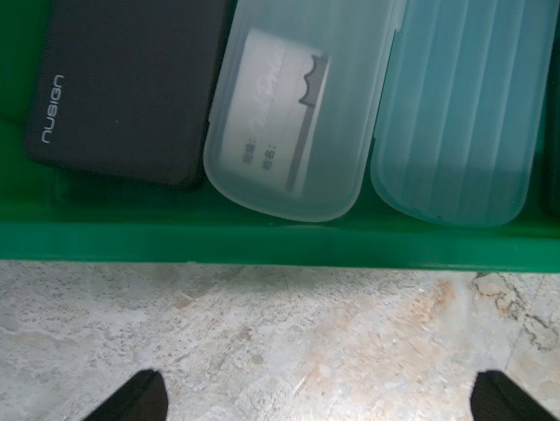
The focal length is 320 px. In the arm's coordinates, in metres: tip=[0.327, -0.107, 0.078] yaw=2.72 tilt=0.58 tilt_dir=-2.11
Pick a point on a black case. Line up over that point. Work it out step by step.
Black case: at (143, 3)
Where the gripper would land: (310, 321)
Gap right in the picture ≈ -0.073 m
Gap up in the picture ≈ 0.134 m
Picture right, in the arm's axes = (cos(yaw), sin(yaw)) = (cos(2.72), sin(2.72)) = (-0.912, 0.409)
Picture up, in the arm's axes = (-sin(yaw), cos(yaw)) = (-0.409, -0.912)
Move = gap right · picture right + gap up · picture up = -0.073 · (-0.912, 0.409) + 0.134 · (-0.409, -0.912) = (0.012, -0.152) m
Goal = tip + move = (0.327, -0.107) + (0.012, -0.152) = (0.339, -0.259) m
Distance to move = √(0.012² + (-0.152)²) = 0.152 m
Already lined up (within 0.02 m)? 0.152 ≥ 0.02, so no
